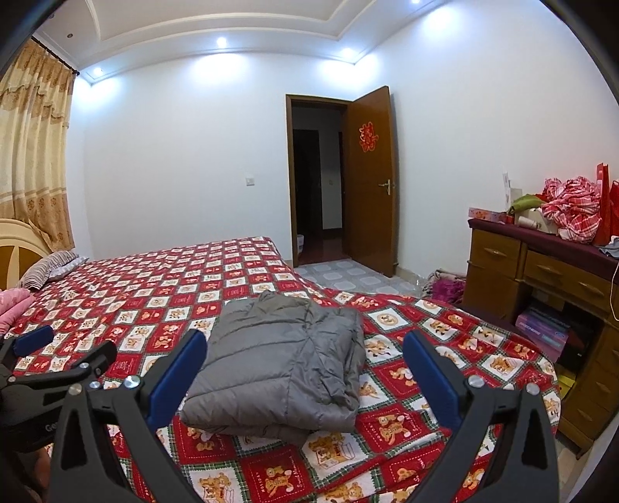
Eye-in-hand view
Input: Does the point at [142, 291] sit beyond the 2 m mark from the camera?
Output: No
Input: depth from camera for the point at [371, 247]
(Unit: m) Round it. Leave out the unit.
Output: 2.6
Input: Please report the distance between the lens and the point at [448, 195]. (Unit: m) Round it. Leave out the unit.
Output: 1.5
Input: What's the depth to the point at [159, 222] (m)? Round it. Leave out the unit.
Output: 2.1
Input: Give the depth of the point at [208, 180] relative to the camera. (Unit: m) Round it. Leave out the unit.
Output: 2.2
